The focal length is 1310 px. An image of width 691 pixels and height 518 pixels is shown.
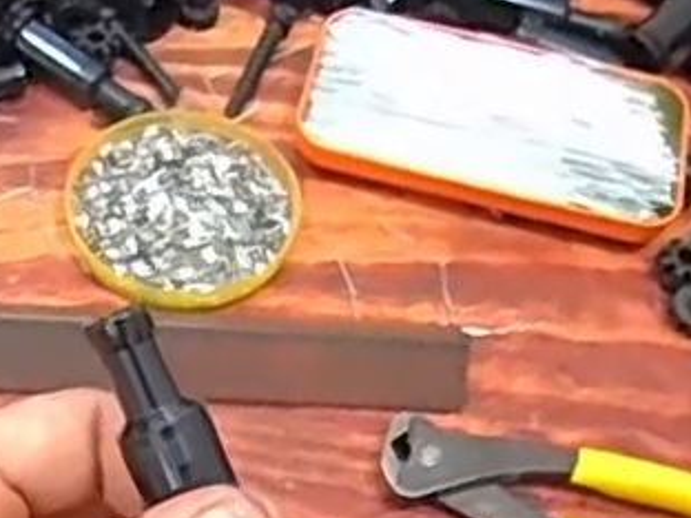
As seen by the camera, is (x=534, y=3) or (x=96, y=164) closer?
(x=96, y=164)

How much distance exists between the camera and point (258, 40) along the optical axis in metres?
0.540

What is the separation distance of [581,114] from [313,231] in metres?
0.116

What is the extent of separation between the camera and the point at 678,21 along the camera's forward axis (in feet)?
1.812

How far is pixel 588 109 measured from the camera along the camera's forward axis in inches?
20.61

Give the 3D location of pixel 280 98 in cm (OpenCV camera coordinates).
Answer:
(-2.7, -6.4, 52.6)

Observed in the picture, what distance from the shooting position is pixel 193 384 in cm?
43.5

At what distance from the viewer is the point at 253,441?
0.434 meters

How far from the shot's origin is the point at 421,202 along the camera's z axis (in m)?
0.508

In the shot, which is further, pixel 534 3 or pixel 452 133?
pixel 534 3

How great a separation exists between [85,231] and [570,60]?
0.207 m

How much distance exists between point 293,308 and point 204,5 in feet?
0.489

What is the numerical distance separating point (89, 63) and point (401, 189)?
0.130m

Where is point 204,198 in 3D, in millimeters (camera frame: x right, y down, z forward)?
(-53, -23, 486)

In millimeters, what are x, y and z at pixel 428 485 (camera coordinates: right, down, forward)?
(26, 73, 422)

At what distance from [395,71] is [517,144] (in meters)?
0.055

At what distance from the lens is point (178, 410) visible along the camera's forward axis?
0.803ft

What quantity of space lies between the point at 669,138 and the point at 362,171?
0.391 feet

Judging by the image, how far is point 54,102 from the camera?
0.510 metres

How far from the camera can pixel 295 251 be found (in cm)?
48.4
